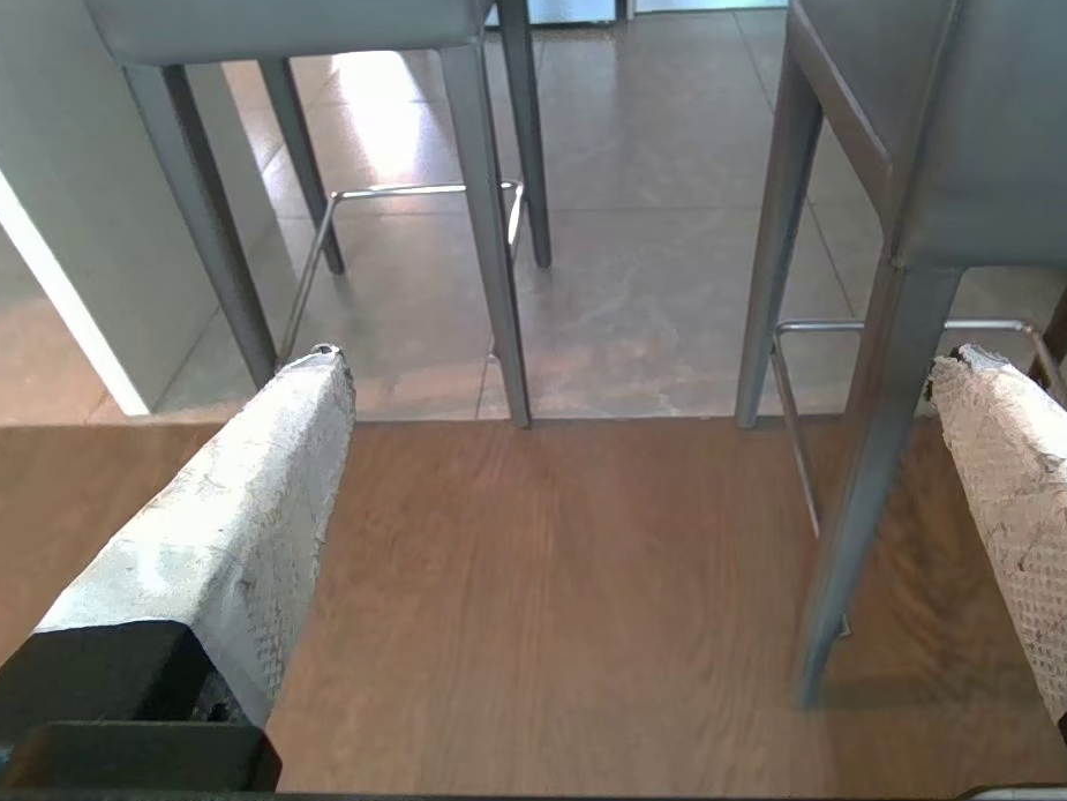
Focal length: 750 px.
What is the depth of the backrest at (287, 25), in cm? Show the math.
Physical span ~ 36.2 cm
Endpoints: (97, 25), (482, 25)
Span in pixels = 482 - 97 = 385 px
Depth = focal length * physical span / span in pixels = 750 * 36.2 / 385 = 70.5 cm
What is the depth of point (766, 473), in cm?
98.9
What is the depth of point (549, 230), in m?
1.31
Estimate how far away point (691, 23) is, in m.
2.23
